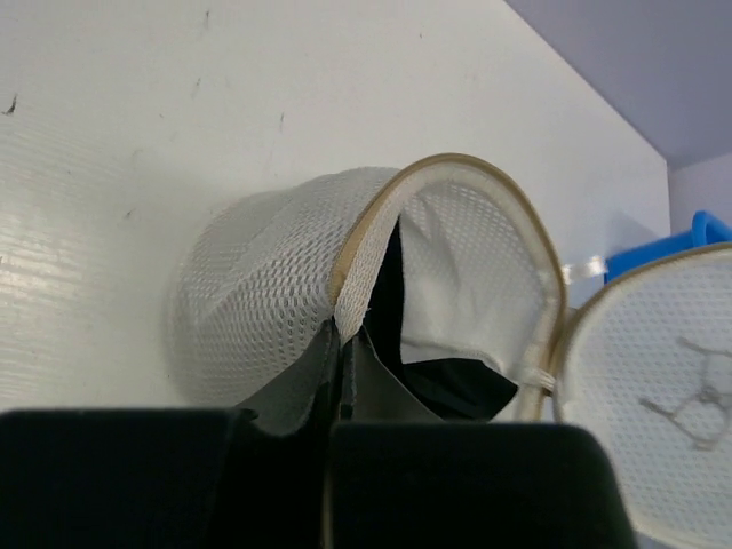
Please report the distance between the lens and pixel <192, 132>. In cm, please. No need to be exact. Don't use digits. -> Thirty centimetres.
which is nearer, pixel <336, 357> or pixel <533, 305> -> Pixel <336, 357>.
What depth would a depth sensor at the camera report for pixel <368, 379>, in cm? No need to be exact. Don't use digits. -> Nine centimetres.
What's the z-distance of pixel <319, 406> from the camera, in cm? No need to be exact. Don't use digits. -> Eight centimetres.
